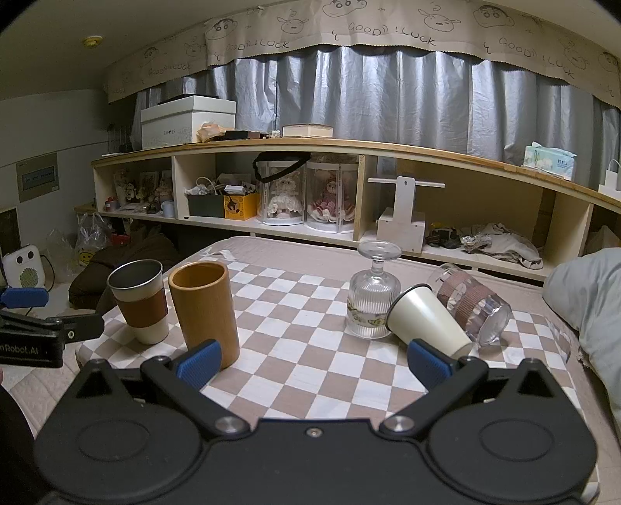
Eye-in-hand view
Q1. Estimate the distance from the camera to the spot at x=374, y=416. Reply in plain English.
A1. Looks like 27.9 cm.

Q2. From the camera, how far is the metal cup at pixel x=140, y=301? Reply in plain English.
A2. Roughly 32.4 cm from the viewpoint.

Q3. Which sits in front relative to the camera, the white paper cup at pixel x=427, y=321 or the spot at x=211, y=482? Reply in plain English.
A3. The spot at x=211, y=482 is the nearer one.

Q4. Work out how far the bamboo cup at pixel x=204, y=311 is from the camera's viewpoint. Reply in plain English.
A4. It's roughly 29.5 cm from the lens.

